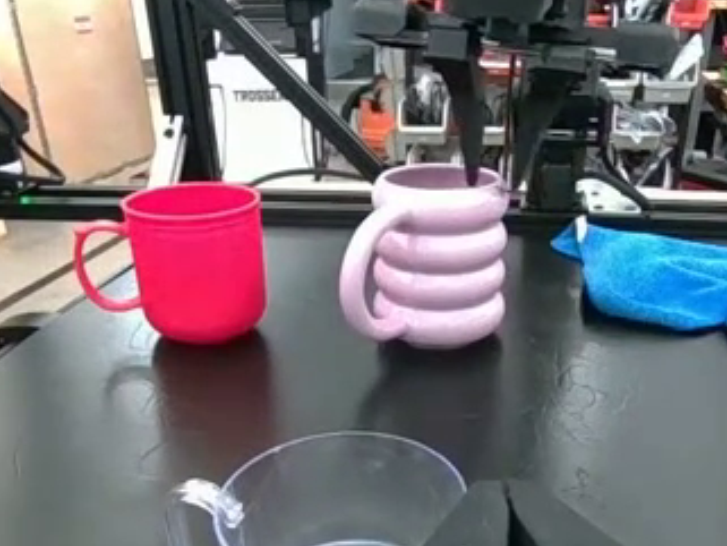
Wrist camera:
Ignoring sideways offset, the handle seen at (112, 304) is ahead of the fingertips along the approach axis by 38.2 cm.
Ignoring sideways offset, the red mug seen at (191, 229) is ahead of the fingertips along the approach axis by 35.2 cm.
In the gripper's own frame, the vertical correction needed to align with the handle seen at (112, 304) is 6.8 cm down.
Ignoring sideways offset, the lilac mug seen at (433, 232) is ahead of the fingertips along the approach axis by 35.0 cm.
